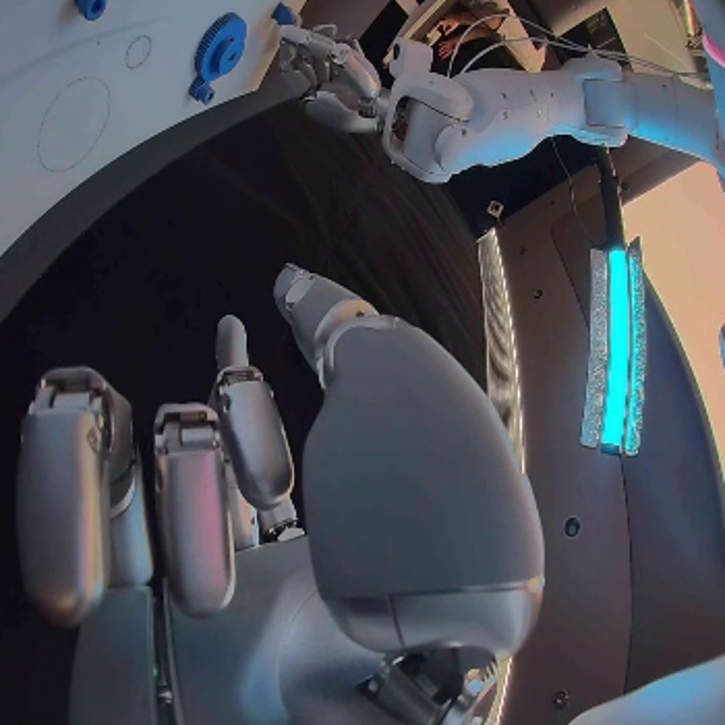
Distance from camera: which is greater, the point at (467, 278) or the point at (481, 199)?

the point at (481, 199)

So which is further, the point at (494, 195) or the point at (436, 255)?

the point at (494, 195)

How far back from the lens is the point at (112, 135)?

about 0.14 m

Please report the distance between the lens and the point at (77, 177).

about 0.13 m

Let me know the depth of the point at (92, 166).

about 0.14 m

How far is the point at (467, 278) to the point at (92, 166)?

about 2.47 m

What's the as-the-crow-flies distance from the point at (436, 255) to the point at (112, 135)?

about 1.94 m

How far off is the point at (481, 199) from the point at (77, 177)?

about 3.32 m

